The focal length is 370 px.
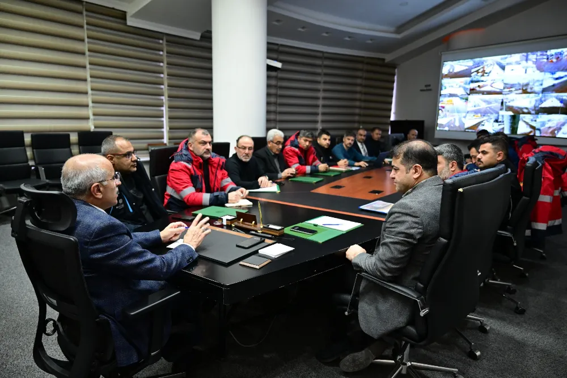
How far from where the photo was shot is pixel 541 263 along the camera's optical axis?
12.8 ft

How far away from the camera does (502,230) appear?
2.88m

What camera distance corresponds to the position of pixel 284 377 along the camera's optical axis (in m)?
2.08

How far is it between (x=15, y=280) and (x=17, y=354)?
1.29m

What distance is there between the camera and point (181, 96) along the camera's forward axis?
670 centimetres

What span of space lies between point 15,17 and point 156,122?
240cm

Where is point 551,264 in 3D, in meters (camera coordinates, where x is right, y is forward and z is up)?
(2.84, 3.88, -0.79)

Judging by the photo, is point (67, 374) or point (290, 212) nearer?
point (67, 374)

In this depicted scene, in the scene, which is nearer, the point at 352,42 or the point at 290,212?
the point at 290,212

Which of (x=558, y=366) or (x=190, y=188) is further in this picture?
(x=190, y=188)

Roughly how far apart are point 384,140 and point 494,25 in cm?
361

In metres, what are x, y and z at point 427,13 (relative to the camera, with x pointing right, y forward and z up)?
(3.15, 8.03, 3.82)

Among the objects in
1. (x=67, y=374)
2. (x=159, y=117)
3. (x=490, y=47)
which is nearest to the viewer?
(x=67, y=374)

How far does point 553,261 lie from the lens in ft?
13.0

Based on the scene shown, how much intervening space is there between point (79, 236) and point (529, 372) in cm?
254

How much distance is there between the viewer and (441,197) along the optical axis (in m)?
1.57

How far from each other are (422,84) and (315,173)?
22.7 ft

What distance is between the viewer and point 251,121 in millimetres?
5324

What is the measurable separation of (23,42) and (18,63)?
29 centimetres

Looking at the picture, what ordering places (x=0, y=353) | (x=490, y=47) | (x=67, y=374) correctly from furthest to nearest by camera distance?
(x=490, y=47) > (x=0, y=353) > (x=67, y=374)

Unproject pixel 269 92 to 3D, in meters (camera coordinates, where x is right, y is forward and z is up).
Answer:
(-0.31, 8.12, 2.12)

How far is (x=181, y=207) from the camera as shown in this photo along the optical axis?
318cm

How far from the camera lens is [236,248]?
6.12 feet
